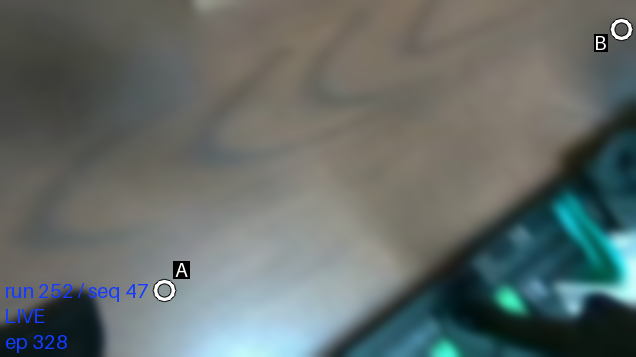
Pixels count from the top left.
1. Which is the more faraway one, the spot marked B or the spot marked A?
the spot marked B
